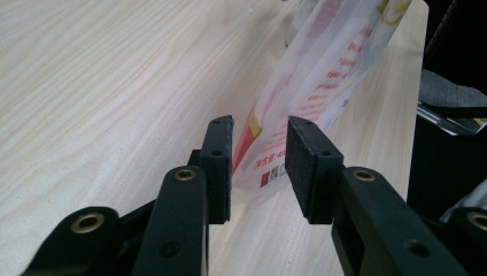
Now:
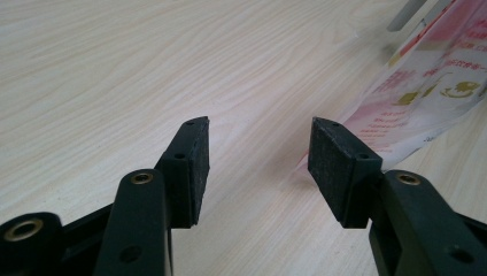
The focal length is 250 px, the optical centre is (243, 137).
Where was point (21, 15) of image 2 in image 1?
out of view
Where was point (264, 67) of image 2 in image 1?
[140, 70]
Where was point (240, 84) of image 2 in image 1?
[108, 101]
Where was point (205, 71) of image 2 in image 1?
[55, 94]
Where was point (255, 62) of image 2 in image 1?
[127, 67]
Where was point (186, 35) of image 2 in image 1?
[22, 45]
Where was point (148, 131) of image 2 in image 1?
out of view
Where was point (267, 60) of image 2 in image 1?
[142, 60]
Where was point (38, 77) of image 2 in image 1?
out of view
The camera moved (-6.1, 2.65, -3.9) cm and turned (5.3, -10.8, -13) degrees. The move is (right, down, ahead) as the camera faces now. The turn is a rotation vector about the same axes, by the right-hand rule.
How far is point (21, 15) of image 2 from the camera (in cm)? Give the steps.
In image 1: out of view, so can't triangulate
Depth ≈ 26.8 cm
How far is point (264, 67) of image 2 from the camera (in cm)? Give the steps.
In image 1: (140, 70)
Lens distortion: small
Corrected for the turn = (140, 70) rotated by (-5.3, 10.8, 13) degrees = (207, 82)
Shift in x = 207 - 264 = -57 px
Pixels from centre = 207 - 243 = -36 px
Depth = (focal length · move right - pixels from centre · move ahead) / shift = (250 · (-6.1) - (-36) · (-3.9)) / (-57) = (-1525 - 140.4) / (-57) = -1665.4 / (-57) = 29.2 cm
